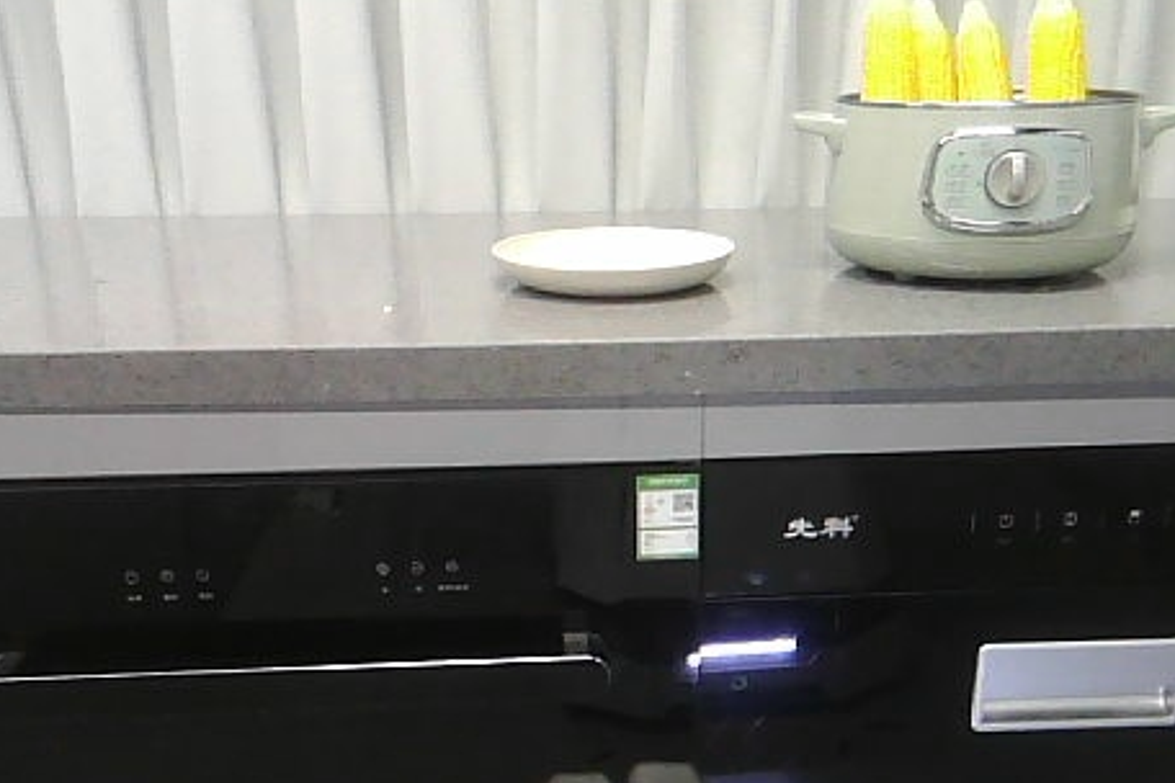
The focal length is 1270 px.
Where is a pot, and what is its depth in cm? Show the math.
Pixel: (985, 189)
Opposite edges: (989, 103), (992, 276)
Apparent size = √((992 − 989)² + (276 − 103)²) = 173 px
Real size ≈ 12.2 cm
Depth = focal length × real size ÷ apparent size = 1270 × 12.2 ÷ 173 = 89.6 cm
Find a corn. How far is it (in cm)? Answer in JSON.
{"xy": [1060, 75], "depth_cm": 102.7}
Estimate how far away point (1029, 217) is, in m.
0.927
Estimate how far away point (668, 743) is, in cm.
97.5
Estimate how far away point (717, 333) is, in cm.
86.0
